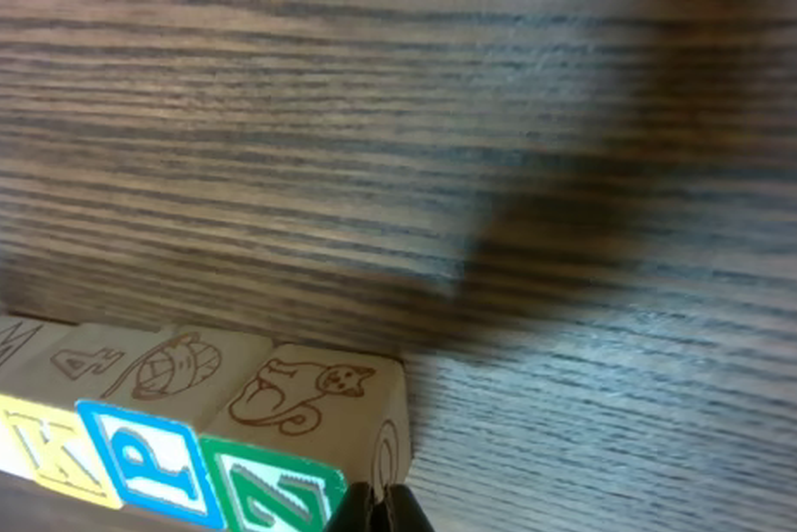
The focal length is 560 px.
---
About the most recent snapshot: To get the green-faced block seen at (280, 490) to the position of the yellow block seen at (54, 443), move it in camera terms 5.4cm to the left, 0.3cm up and 2.3cm forward.
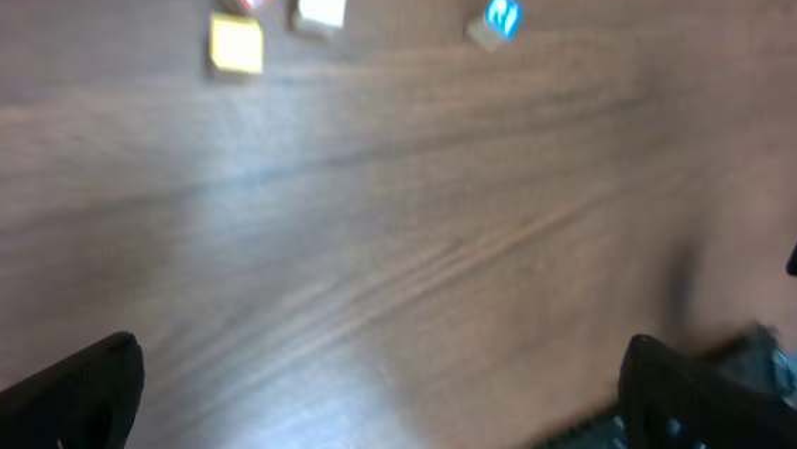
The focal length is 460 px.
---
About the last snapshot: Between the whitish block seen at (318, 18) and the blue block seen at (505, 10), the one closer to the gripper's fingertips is the whitish block.
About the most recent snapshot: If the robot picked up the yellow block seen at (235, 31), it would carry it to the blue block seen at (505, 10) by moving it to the right in the frame.
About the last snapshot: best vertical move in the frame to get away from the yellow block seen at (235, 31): down
